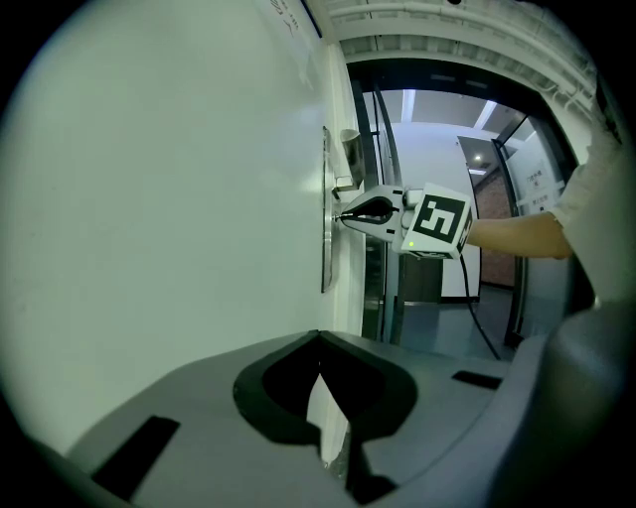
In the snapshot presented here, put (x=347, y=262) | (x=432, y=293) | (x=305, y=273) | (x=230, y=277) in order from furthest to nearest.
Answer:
1. (x=432, y=293)
2. (x=347, y=262)
3. (x=305, y=273)
4. (x=230, y=277)

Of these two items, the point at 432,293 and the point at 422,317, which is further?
the point at 432,293

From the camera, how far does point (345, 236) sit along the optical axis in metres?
0.320

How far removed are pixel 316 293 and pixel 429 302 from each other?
11.604 feet

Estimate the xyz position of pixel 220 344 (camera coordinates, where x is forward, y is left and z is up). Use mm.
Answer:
(77, 62, -57)

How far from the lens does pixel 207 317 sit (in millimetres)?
71

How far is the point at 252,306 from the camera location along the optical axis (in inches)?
4.20

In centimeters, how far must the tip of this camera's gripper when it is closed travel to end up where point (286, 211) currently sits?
11.4

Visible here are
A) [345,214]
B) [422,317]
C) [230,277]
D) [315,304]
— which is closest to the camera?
[230,277]

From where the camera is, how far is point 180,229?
0.193 feet

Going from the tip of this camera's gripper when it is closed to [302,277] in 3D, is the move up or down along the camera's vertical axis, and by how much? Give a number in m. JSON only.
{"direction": "up", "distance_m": 0.025}

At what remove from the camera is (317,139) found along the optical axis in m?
0.227

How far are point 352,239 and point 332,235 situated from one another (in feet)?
0.284

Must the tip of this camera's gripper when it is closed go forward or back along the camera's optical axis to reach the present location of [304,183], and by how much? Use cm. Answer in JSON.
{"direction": "forward", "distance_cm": 7.7}

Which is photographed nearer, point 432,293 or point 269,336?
point 269,336

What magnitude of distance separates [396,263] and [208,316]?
66.1cm

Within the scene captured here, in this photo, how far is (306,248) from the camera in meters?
0.194

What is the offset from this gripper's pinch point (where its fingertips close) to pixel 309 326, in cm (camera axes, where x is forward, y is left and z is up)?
(9.3, 1.9, -5.1)

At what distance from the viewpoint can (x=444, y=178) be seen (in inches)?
100.82

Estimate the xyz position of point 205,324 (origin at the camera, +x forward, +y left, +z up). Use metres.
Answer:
(0.070, 0.064, -0.041)

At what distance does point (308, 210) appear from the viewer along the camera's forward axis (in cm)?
19.9

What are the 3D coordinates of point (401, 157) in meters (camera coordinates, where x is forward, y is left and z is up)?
(2.856, -1.966, 2.272)

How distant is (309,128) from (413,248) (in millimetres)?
237

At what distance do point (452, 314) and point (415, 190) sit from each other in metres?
3.091

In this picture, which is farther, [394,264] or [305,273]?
[394,264]

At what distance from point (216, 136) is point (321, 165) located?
0.208 m

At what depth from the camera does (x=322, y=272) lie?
24.7 cm
